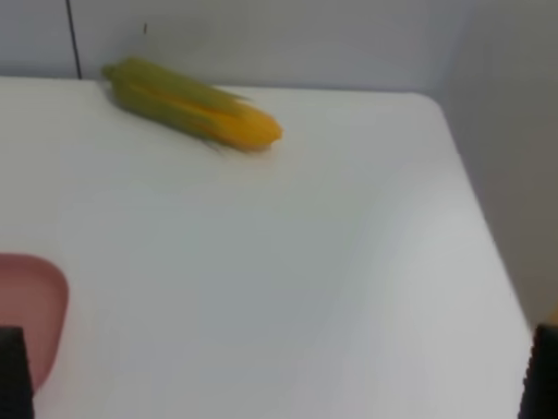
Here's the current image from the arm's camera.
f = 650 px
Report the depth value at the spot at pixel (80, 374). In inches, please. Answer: Looks like 17.6 in.
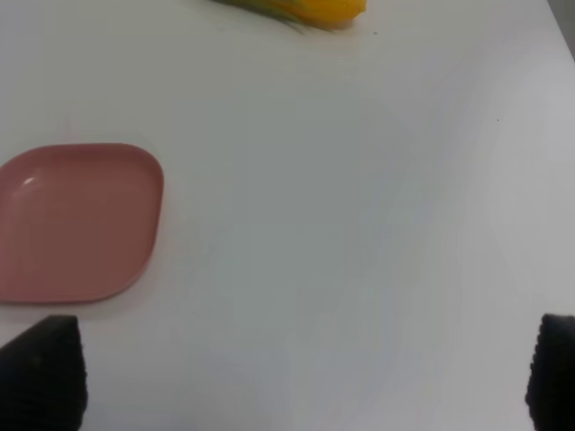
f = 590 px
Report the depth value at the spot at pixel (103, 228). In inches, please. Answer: Looks like 17.3 in.
